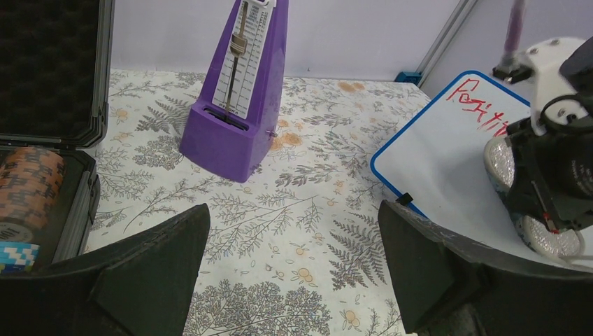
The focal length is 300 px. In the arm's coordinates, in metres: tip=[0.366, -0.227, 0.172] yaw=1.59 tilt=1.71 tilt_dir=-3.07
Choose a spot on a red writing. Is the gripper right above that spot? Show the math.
Red writing: pixel (493, 122)
Spot straight below the gripper: (236, 329)
Gap right in the picture ≈ 0.284 m
Gap up in the picture ≈ 0.247 m
Picture right, in the arm's axes = (cos(yaw), sin(yaw)) = (cos(1.59), sin(1.59)) = (-0.019, 1.000)
Picture up, in the arm's axes = (-sin(yaw), cos(yaw)) = (-1.000, -0.019)
Move = gap right * picture right + gap up * picture up = 0.284 * (-0.019, 1.000) + 0.247 * (-1.000, -0.019) = (-0.252, 0.279) m
New position = tip + move = (0.366, -0.227) + (-0.252, 0.279) = (0.114, 0.052) m
Distance to move = sqrt((-0.252)^2 + 0.279^2) = 0.376 m
Lined up (within 0.02 m)? 0.376 >= 0.02, so no
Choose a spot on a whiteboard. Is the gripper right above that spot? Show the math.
Whiteboard: pixel (426, 164)
Spot straight below the gripper: (236, 329)
Gap right in the picture ≈ 0.215 m
Gap up in the picture ≈ 0.217 m
Picture right, in the arm's axes = (cos(yaw), sin(yaw)) = (cos(1.59), sin(1.59)) = (-0.019, 1.000)
Picture up, in the arm's axes = (-sin(yaw), cos(yaw)) = (-1.000, -0.019)
Move = gap right * picture right + gap up * picture up = 0.215 * (-0.019, 1.000) + 0.217 * (-1.000, -0.019) = (-0.221, 0.211) m
New position = tip + move = (0.366, -0.227) + (-0.221, 0.211) = (0.145, -0.016) m
Distance to move = sqrt((-0.221)^2 + 0.211^2) = 0.306 m
Lined up (within 0.02 m)? 0.306 >= 0.02, so no
